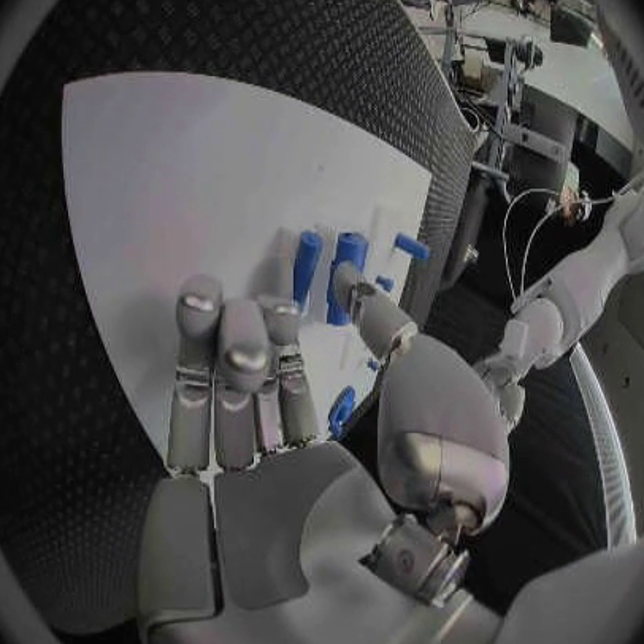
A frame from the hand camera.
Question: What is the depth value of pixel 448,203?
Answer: 0.413 m

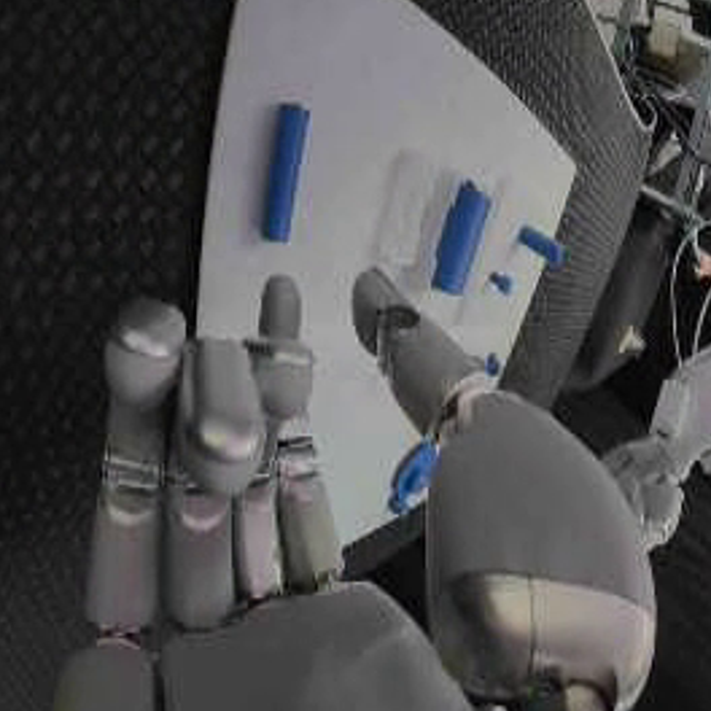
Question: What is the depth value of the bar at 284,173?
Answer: 0.146 m

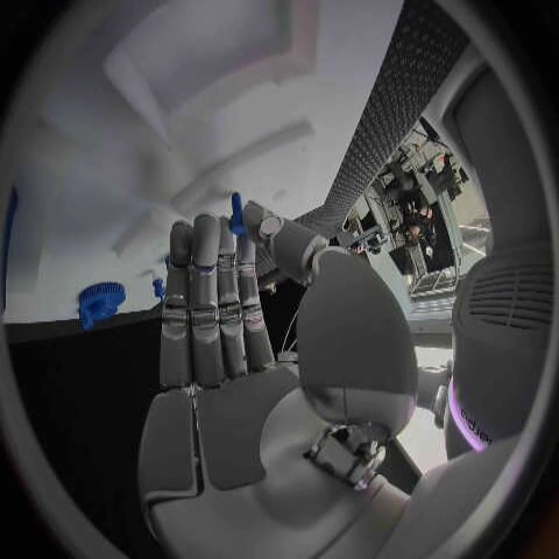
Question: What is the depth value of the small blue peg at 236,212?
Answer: 0.106 m

